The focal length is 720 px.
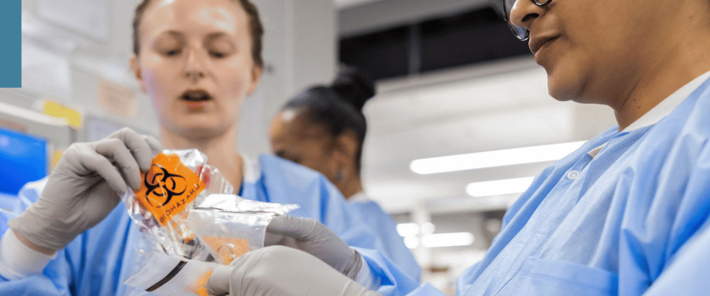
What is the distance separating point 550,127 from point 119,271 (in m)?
8.08

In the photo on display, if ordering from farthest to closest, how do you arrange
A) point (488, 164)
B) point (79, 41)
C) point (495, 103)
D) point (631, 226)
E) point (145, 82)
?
point (488, 164), point (495, 103), point (79, 41), point (145, 82), point (631, 226)

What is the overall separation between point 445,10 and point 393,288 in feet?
19.8

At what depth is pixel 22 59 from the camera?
2018 mm

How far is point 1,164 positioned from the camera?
6.14ft

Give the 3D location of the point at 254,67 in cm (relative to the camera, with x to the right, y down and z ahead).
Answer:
(-23, -19, 166)

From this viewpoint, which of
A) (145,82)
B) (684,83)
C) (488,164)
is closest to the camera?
(684,83)

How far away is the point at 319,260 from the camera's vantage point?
0.83 meters

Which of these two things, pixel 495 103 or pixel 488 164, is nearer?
pixel 495 103

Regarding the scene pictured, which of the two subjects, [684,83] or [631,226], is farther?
[684,83]

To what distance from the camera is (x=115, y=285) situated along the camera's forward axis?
1.27m

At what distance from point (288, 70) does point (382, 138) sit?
6045 mm

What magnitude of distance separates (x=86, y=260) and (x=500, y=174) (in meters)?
9.99

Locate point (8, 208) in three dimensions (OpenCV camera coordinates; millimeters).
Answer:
(-945, 165, 1875)

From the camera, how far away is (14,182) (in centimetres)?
191

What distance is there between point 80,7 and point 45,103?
13.8 inches

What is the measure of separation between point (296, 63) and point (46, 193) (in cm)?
216

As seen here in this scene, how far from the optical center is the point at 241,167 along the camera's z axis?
1627mm

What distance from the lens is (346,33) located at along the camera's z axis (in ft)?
24.5

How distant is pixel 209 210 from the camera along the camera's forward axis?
0.93 metres

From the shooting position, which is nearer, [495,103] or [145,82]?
[145,82]

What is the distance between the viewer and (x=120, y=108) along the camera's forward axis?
2.35 m

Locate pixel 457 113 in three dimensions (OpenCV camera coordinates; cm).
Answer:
(115, -39, 832)
